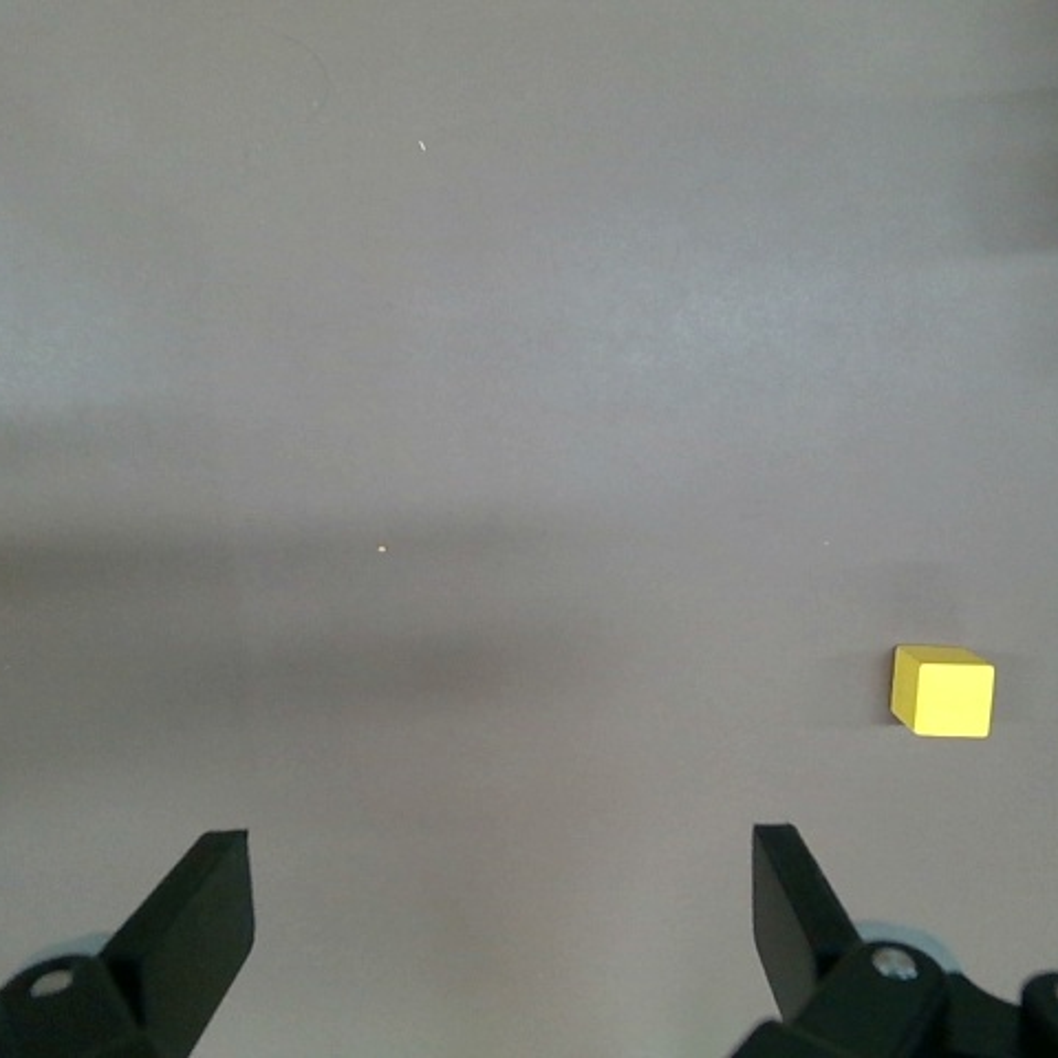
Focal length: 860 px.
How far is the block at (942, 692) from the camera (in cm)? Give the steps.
True span ≈ 6.5 cm
Edge pixels: (890, 690), (992, 694)
Apparent span = √((992 − 890)² + (694 − 690)²) = 102 px
Distance from the camera = focal length × true span / apparent span = 860 × 6.5 / 102 = 54.8 cm
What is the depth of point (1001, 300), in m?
0.570
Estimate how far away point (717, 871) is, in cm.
63.5
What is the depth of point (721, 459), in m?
0.592
